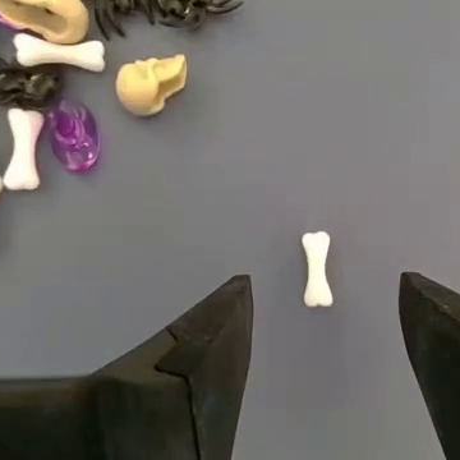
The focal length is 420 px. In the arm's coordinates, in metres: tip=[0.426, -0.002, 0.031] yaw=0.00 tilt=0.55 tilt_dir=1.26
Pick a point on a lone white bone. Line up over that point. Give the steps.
Lone white bone: at (317, 267)
Where the gripper would land: (299, 302)
Gap right in the picture: about 0.006 m
Gap up in the picture: about 0.011 m
Picture right, in the arm's axes = (cos(yaw), sin(yaw)) = (cos(0.00), sin(0.00)) = (1.000, 0.000)
Picture up, in the arm's axes = (-sin(yaw), cos(yaw)) = (0.000, 1.000)
Move = gap right * picture right + gap up * picture up = 0.006 * (1.000, 0.000) + 0.011 * (0.000, 1.000) = (0.006, 0.011) m
Goal = tip + move = (0.426, -0.002) + (0.006, 0.011) = (0.432, 0.009) m
Distance to move = sqrt(0.006^2 + 0.011^2) = 0.013 m
Lined up to begin with (within 0.02 m)? 0.013 < 0.02, so yes
